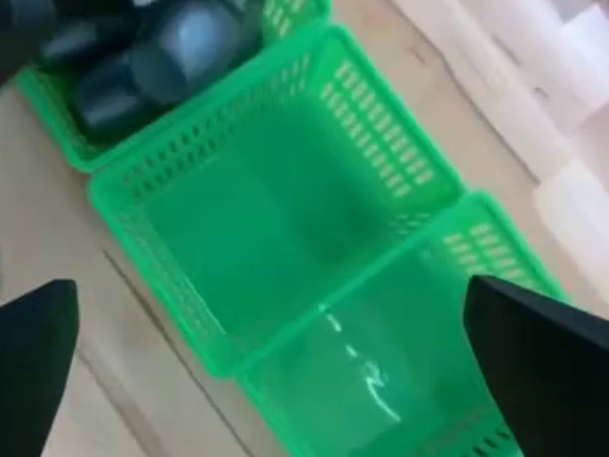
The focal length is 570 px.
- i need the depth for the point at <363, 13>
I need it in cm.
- 35.3 centimetres
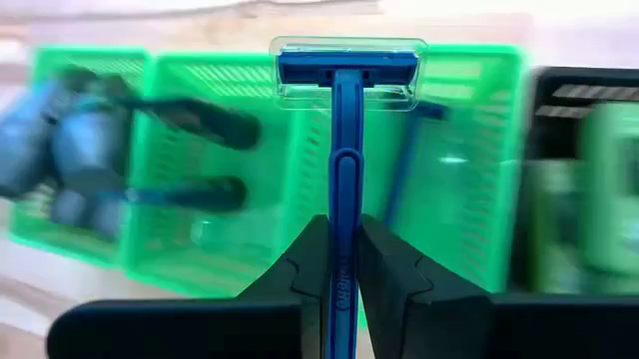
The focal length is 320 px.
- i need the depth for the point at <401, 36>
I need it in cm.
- 22.9 centimetres
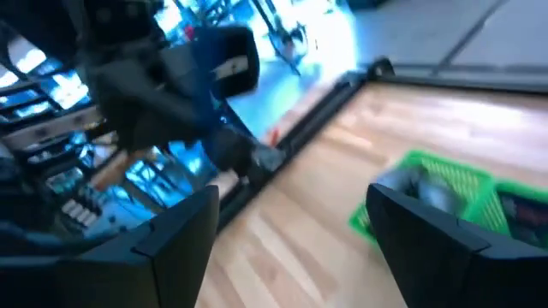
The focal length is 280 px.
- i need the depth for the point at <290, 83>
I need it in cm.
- 303.6 centimetres
